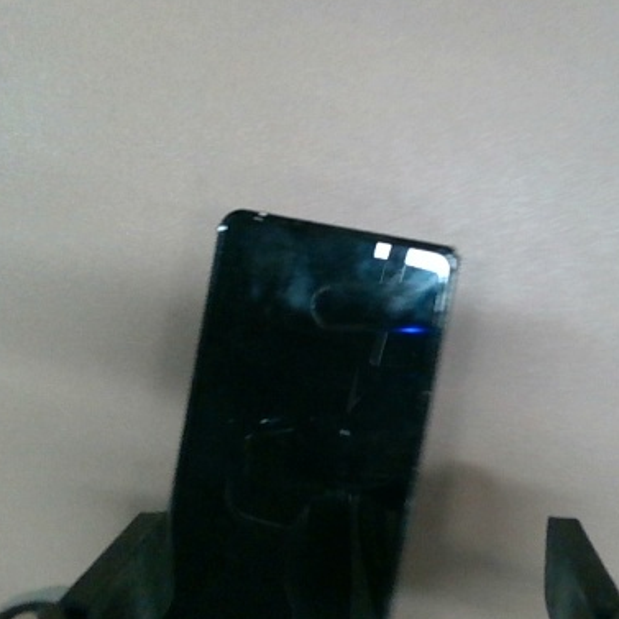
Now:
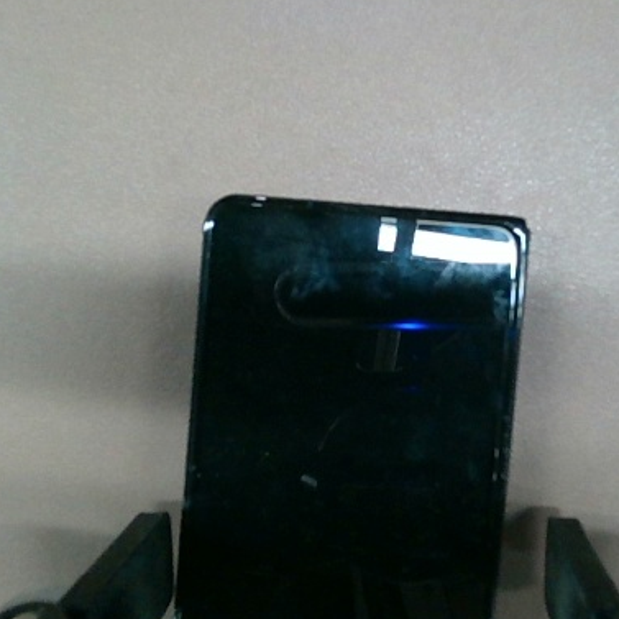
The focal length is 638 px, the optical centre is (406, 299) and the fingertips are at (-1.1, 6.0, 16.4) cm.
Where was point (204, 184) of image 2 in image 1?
[220, 198]
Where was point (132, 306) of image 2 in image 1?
[152, 295]
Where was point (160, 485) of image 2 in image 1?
[155, 450]
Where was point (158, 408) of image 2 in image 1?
[160, 386]
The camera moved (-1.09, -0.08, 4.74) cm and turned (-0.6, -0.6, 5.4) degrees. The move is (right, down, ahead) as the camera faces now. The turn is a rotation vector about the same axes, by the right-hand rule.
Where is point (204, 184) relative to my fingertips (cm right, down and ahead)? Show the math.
Same point in image 1: (220, 198)
Lens distortion: small
Without the rotation = (220, 198) rotated by (0.6, 0.6, -5.4) degrees = (218, 209)
Disparity in y = 209 - 184 = 25 px
Pixels from centre = 209 - 299 = -90 px
Depth = (focal length * move down - pixels from centre * move ahead) / disparity = (638 * (-0.08) - (-90) * 4.74) / 25 = (-51.04 - (-426.6)) / 25 = 375.56 / 25 = 15.0 cm
Right of the camera = (x - centre x) * depth / focal length = (204 - 406) * 15.0 / 638 = -4.7 cm
Down from the camera = (y - centre y) * depth / focal length = (184 - 299) * 15.0 / 638 = -2.7 cm
From the fingertips = (right, down, depth) - fingertips = (-4.7, -2.7, 15.0) - (-1.1, 6.0, 16.4) = (-3.6, -8.7, -1.4) cm
Between the fingers? no
